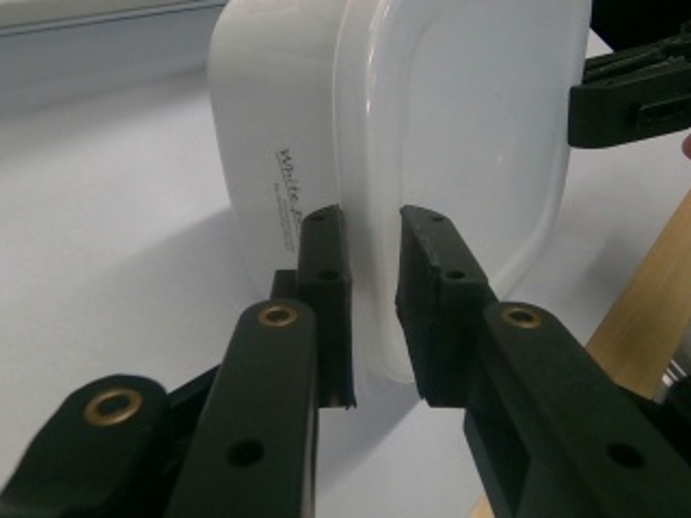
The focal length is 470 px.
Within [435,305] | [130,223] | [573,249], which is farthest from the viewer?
[573,249]

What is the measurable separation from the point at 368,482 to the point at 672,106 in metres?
0.164

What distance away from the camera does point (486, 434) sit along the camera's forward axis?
0.242ft

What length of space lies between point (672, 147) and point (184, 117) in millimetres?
381

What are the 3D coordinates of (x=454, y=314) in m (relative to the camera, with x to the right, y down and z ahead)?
(0.019, 0.010, 0.081)

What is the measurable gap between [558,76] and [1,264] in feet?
0.644

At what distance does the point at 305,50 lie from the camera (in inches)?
4.15

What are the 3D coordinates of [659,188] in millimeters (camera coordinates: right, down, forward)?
(228, -51, 339)

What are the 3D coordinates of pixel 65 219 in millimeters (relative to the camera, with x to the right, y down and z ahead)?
(-96, -14, 158)

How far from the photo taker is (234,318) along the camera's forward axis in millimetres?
166

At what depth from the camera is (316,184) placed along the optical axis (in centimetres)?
11.9

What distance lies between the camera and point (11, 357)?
0.437 ft

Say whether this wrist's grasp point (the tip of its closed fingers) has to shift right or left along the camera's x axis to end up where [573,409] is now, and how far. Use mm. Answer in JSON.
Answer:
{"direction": "right", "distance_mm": 18}

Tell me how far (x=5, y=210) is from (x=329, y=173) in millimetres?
115

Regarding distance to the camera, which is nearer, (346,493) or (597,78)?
(346,493)

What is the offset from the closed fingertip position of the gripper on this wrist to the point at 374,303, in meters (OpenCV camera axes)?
(-0.002, 0.005, 0.005)

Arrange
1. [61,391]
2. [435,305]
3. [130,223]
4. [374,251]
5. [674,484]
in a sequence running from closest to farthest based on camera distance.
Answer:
[674,484]
[435,305]
[374,251]
[61,391]
[130,223]

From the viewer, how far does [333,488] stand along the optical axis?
153mm

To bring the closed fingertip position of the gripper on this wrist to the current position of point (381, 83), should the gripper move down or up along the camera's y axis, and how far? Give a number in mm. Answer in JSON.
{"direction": "up", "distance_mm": 44}

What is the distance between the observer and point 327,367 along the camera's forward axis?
3.22 inches

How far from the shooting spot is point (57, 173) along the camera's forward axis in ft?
0.540

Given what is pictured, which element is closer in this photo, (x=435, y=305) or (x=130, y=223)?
(x=435, y=305)

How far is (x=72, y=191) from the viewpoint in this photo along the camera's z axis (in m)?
0.164

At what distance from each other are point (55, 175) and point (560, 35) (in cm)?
18.4

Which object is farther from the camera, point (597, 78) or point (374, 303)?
point (597, 78)

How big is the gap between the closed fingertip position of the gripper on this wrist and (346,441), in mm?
76

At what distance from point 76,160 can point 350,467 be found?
0.484ft
